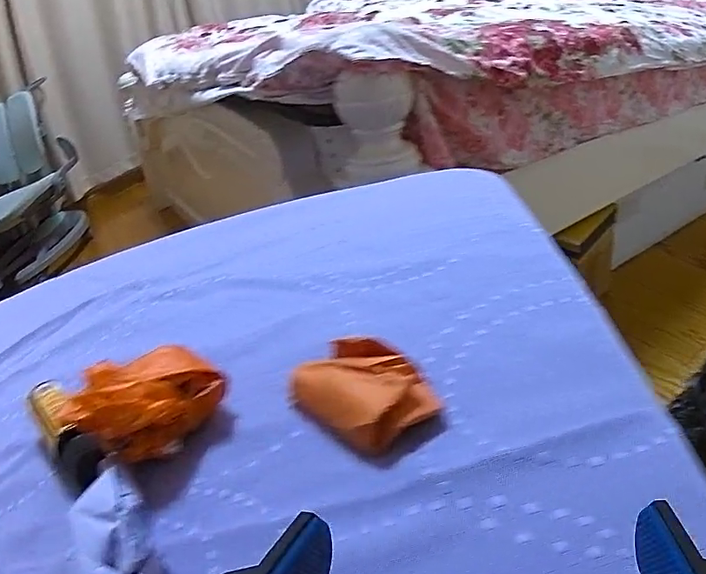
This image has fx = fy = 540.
Operator: Identify the one closer to the camera: the bed at column 475, row 42 or the purple tablecloth at column 388, row 285.
Robot: The purple tablecloth.
Operator: Quick one: depth of the spot at column 680, row 339?
Robot: Roughly 97.0 cm.
Operator: Straight-line distance, the purple tablecloth at column 388, row 285 to the bed at column 475, row 42?
Robot: Roughly 56.6 cm.
Operator: What is the distance between the camera and the spot at column 363, row 541?
Robot: Roughly 14.7 cm.
Operator: the spot at column 644, row 102 or the spot at column 111, row 135 nearer to camera
Robot: The spot at column 644, row 102.
Operator: Is the spot at column 201, row 265 nearer the camera than the spot at column 589, row 437 is?
Robot: No.
